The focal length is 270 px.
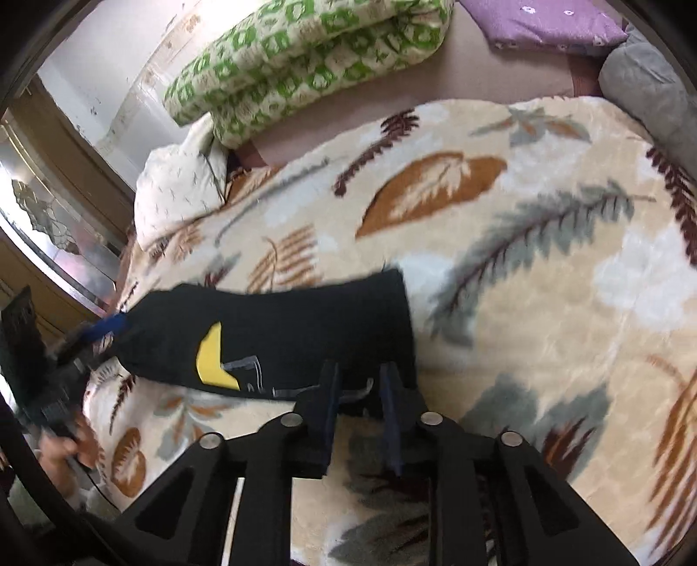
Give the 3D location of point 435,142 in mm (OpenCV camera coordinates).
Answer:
(103, -202, 292)

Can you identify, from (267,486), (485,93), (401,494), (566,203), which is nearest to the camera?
(267,486)

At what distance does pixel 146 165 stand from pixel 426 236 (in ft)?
2.938

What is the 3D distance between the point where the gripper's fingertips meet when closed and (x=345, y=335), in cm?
5.3

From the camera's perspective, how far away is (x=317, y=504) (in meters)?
0.131

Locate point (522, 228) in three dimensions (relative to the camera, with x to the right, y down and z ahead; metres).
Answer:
(0.127, -0.054, 0.171)

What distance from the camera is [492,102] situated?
0.991 feet

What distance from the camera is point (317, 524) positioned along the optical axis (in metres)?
0.122

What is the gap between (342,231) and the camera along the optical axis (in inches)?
10.37

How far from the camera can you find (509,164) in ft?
0.695

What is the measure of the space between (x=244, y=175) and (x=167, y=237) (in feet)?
0.927

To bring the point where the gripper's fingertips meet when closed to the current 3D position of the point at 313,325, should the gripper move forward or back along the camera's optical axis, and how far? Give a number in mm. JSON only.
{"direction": "forward", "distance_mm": 65}

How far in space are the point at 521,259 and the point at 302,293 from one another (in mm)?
173

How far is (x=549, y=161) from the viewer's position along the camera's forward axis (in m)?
0.189

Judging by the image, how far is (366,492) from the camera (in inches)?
4.98

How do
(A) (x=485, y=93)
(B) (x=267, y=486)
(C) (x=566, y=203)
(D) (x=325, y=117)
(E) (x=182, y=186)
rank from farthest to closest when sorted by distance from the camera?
(E) (x=182, y=186) > (D) (x=325, y=117) > (A) (x=485, y=93) > (C) (x=566, y=203) > (B) (x=267, y=486)

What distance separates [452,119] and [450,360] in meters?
0.346

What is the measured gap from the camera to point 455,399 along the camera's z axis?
136mm

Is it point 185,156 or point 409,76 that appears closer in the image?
point 409,76

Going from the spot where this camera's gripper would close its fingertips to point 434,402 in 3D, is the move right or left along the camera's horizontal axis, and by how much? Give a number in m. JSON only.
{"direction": "right", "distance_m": 0.044}

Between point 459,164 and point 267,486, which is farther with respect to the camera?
point 459,164

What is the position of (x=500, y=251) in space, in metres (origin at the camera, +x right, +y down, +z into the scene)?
(0.105, -0.035, 0.172)

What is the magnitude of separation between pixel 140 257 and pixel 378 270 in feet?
2.664

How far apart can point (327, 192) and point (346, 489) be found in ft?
1.041

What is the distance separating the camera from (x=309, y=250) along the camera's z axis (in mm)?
271

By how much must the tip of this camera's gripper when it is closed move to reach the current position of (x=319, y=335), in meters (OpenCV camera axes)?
(-0.026, -0.011, 0.058)

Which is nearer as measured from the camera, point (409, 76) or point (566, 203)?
point (566, 203)
